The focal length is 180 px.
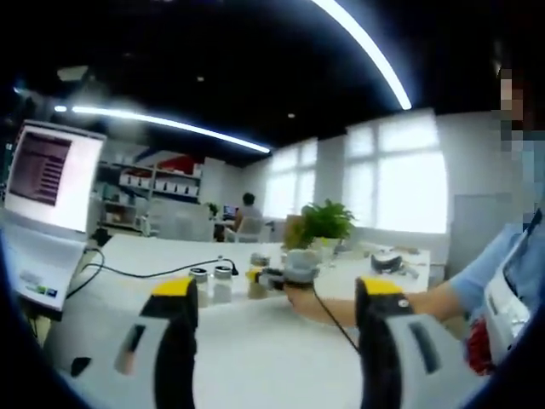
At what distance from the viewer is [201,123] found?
3537 mm

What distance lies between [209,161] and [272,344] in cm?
564.7

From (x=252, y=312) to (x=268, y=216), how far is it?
412.5 cm

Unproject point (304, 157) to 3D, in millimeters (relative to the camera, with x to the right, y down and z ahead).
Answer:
(592, -972, 3752)

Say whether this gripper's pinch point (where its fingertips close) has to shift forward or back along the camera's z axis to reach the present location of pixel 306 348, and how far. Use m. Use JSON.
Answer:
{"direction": "forward", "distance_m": 0.112}

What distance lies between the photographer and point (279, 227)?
13.079 ft

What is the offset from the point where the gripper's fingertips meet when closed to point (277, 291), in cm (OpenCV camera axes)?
(0.2, 23.1, 38.2)

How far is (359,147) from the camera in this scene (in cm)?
268.8

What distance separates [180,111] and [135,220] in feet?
7.694

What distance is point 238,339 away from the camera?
9.80 inches

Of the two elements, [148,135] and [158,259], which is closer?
[158,259]

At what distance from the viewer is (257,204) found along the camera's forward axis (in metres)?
4.997

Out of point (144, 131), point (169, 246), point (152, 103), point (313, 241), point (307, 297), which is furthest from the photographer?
point (144, 131)

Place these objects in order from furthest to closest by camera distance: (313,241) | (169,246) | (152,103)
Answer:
(152,103) → (313,241) → (169,246)

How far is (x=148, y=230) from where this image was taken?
2026 mm

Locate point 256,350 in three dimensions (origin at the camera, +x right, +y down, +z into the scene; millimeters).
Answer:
(-35, 256, 225)

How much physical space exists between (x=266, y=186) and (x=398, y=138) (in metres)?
3.409

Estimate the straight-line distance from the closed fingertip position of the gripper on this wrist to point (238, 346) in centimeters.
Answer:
23.8

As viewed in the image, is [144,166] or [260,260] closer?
[260,260]

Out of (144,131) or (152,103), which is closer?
(152,103)

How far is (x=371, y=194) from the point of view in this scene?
244.9 cm

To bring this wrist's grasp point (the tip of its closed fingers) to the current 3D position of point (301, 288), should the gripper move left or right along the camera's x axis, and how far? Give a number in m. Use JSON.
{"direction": "right", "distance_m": 0.055}

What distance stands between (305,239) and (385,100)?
265.0 cm

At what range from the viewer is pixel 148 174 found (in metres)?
4.039

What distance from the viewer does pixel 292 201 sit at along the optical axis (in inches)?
152.04

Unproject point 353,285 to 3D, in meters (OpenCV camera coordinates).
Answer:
(0.293, 0.321, 0.581)

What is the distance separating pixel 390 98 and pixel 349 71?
890 millimetres
